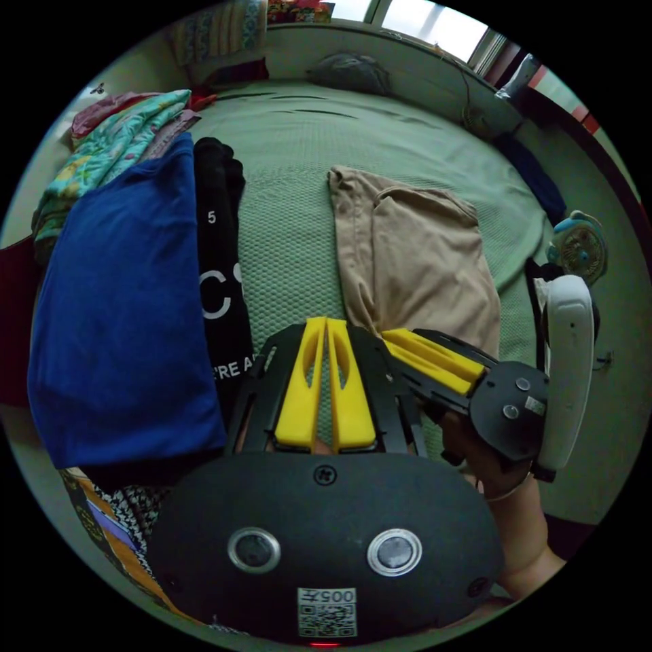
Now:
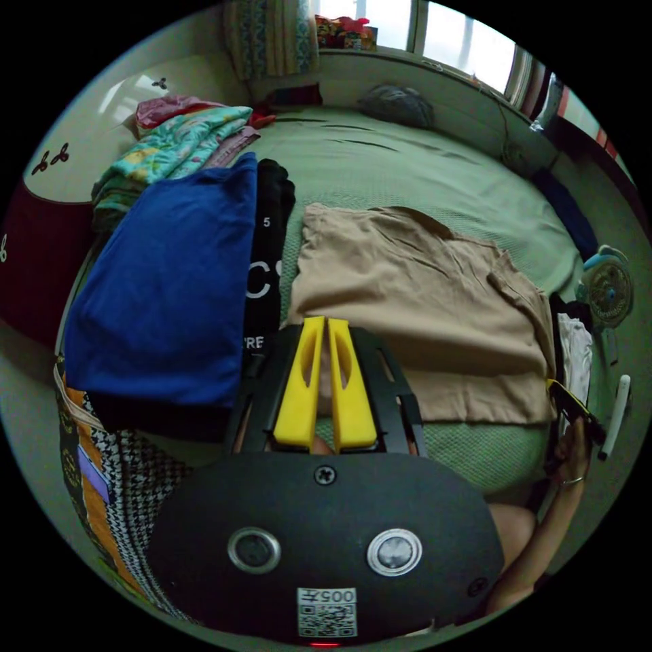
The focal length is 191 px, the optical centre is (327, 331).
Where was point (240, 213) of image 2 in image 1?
[176, 212]
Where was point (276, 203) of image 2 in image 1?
[222, 190]
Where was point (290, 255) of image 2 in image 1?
[247, 248]
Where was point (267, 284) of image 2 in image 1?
[227, 298]
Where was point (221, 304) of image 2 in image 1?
[175, 336]
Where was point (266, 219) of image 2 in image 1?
[211, 214]
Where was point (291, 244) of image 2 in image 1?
[246, 235]
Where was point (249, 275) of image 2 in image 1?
[201, 290]
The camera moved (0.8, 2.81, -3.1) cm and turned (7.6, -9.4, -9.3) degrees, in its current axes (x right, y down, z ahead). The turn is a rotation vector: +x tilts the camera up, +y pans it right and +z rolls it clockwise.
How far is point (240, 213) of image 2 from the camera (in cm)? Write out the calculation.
Match in image 1: (176, 212)
Lens distortion: too large to triangulate
Estimated depth ~ 15.9 cm
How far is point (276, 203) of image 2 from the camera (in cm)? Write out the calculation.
Match in image 1: (222, 190)
Lens distortion: too large to triangulate
Estimated depth ~ 17.9 cm
